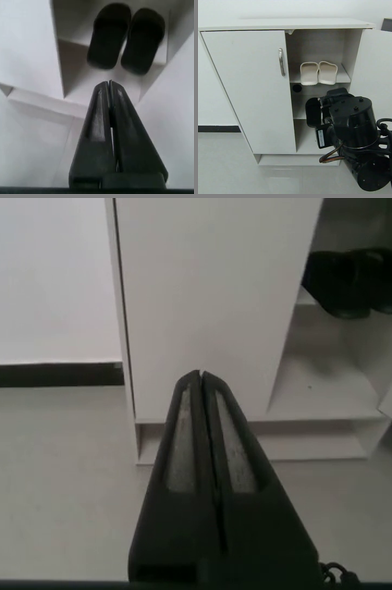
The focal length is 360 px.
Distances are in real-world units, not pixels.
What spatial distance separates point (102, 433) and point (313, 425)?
435mm

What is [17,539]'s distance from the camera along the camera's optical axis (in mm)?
552

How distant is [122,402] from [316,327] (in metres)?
0.450

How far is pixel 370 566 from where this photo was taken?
1.886ft

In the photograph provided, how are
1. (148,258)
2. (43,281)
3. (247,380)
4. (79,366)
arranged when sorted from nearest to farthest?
(148,258)
(247,380)
(43,281)
(79,366)

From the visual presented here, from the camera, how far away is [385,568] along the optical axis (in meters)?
0.574

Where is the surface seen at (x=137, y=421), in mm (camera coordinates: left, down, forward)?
(96, 45, 572)

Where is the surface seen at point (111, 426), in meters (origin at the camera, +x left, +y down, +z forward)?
(0.179, 0.068, 0.739)

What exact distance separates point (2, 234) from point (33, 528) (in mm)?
499

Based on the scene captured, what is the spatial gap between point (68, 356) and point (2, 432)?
0.210m

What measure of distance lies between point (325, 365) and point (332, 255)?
21.4 centimetres

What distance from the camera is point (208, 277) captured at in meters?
0.424

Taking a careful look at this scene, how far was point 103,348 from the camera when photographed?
30.12 inches

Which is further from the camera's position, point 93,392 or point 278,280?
point 93,392

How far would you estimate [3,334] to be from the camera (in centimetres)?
71.7

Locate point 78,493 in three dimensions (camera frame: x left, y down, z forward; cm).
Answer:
(20.9, 17.7, 62.0)

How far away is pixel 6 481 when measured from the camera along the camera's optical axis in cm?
62.5

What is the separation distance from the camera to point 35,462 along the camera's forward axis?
0.663m

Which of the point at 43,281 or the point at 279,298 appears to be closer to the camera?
the point at 279,298

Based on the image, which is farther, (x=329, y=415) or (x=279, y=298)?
(x=329, y=415)

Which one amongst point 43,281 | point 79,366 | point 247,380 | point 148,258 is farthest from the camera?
point 79,366

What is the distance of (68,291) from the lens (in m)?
0.672

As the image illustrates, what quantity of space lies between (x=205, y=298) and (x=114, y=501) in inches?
15.06
